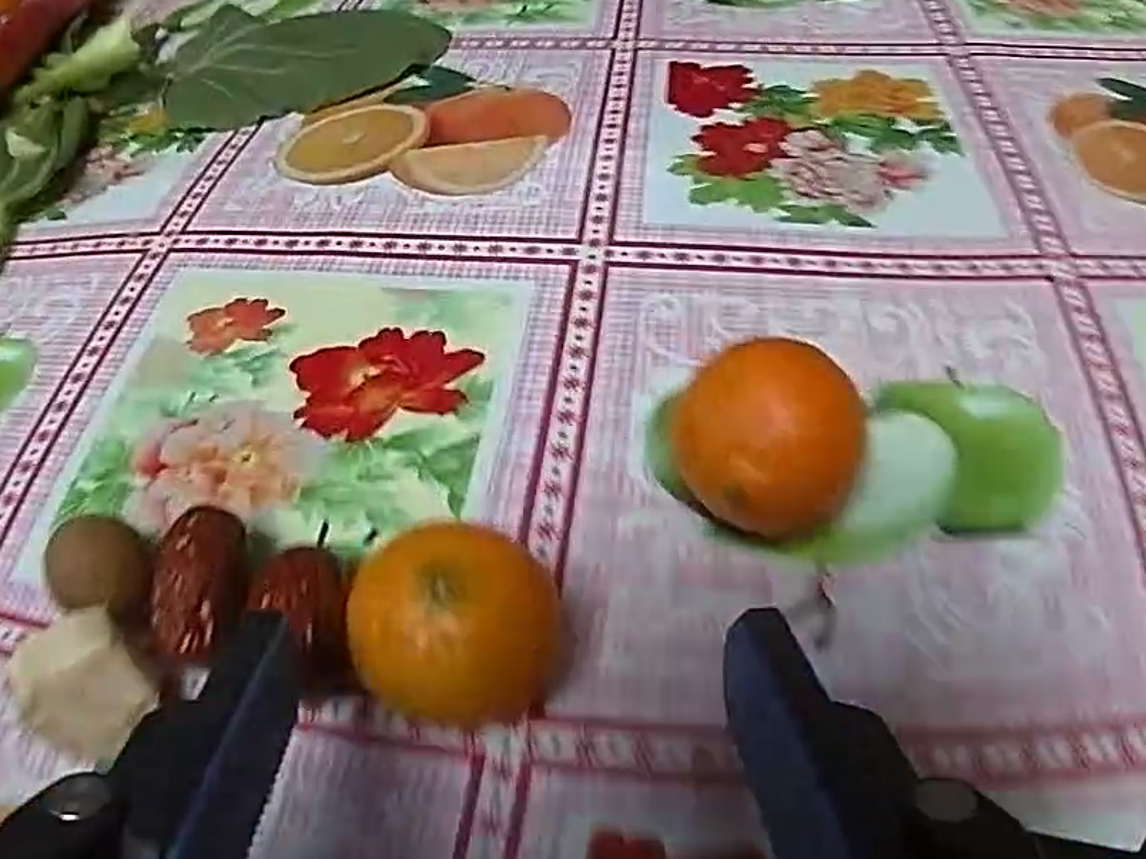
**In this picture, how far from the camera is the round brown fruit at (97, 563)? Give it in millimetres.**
142

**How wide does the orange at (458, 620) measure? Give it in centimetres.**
3.3

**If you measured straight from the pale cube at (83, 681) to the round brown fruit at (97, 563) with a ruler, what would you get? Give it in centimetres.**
2.3

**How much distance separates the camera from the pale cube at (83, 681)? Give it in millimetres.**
126

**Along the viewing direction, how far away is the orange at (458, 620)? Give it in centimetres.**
12.4

